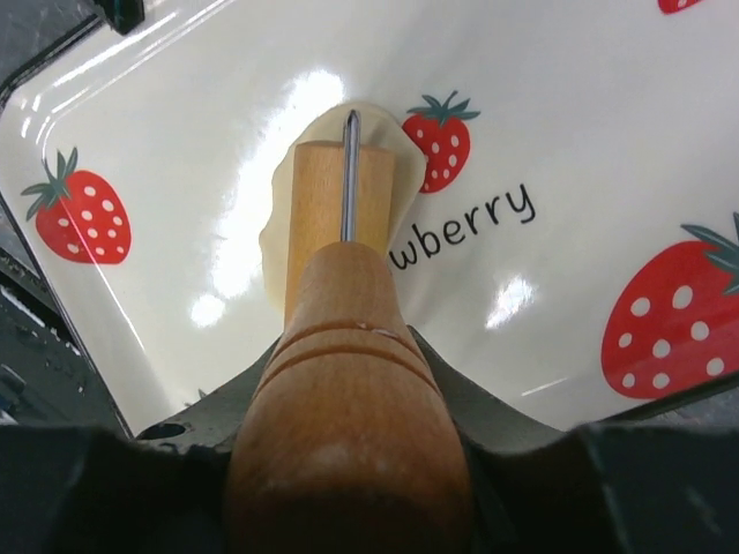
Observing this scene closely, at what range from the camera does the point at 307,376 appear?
7.5cm

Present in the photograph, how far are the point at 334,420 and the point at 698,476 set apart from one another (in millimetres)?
43

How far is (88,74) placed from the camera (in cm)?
24.0

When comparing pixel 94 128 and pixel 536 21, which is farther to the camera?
pixel 94 128

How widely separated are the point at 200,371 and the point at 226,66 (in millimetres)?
150

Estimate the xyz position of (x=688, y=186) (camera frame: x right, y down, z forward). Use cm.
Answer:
(13.0, -3.7, 20.5)

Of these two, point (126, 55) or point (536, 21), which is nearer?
point (536, 21)

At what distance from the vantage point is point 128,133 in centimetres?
24.2

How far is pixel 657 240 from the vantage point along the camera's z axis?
0.688 feet

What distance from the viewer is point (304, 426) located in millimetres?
66

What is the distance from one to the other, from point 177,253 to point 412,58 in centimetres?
14.5

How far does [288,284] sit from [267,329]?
0.04 meters

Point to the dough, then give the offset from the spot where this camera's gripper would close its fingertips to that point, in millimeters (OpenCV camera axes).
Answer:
[271,237], offset (-42, -37, 88)

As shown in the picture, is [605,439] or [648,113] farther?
[648,113]

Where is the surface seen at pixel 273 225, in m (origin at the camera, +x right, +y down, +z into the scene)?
(-0.046, -0.024, 0.237)

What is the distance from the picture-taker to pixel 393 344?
0.288ft

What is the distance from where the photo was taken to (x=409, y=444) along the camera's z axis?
65 millimetres

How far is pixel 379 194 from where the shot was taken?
0.663 feet
